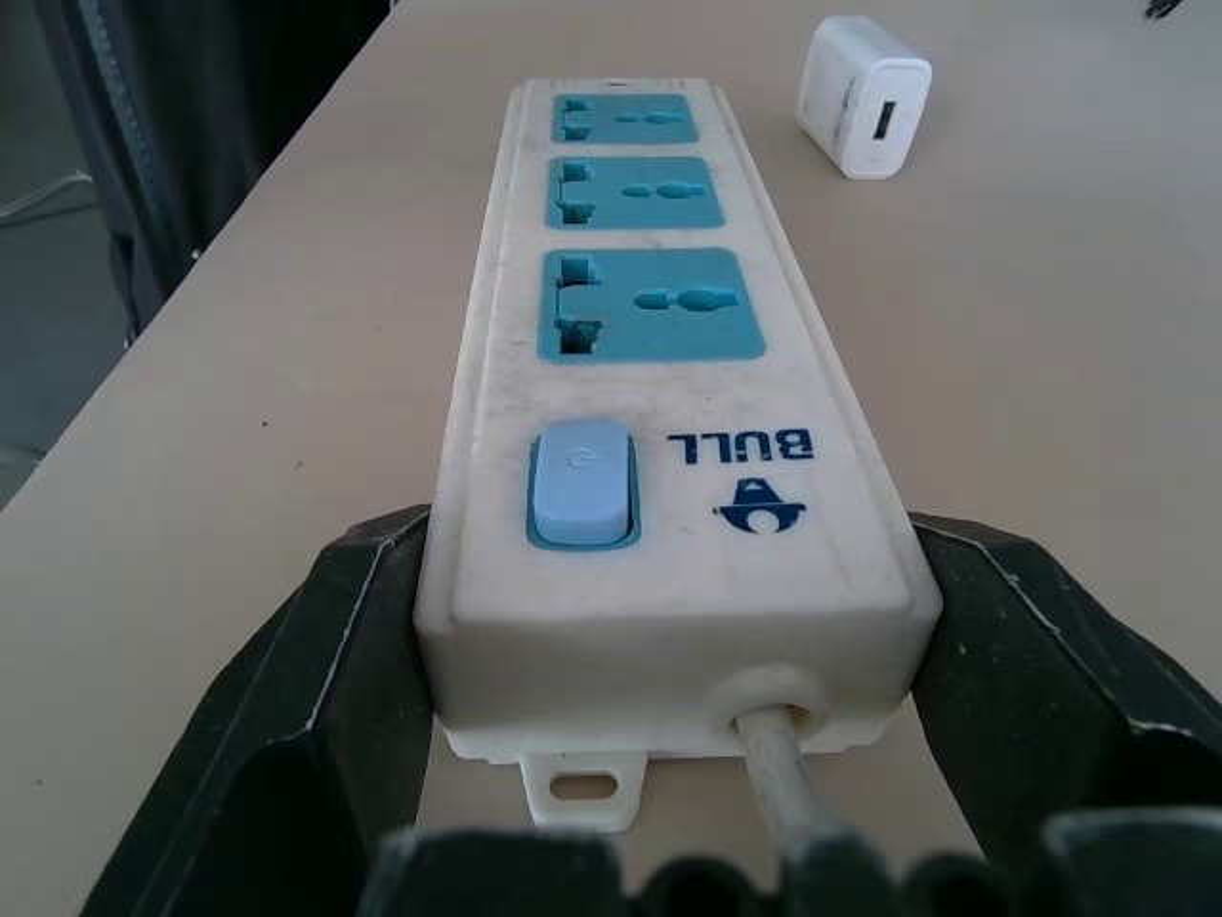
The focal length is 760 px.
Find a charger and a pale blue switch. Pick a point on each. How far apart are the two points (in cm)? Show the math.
Charger: pixel (863, 98), depth ≈ 22.5 cm
Pale blue switch: pixel (577, 488), depth ≈ 8.3 cm
Difference in the image plane ≈ 13.8 cm
Depth difference = 22.5 - 8.3 = 14.2 cm
Distance = √(difference in the image plane² + depth difference²) = √(13.8² + 14.2²) = 19.8 cm
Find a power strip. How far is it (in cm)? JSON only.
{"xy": [659, 449], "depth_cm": 9.2}
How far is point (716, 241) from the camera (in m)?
0.130
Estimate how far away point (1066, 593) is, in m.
0.069
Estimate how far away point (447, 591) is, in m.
0.078
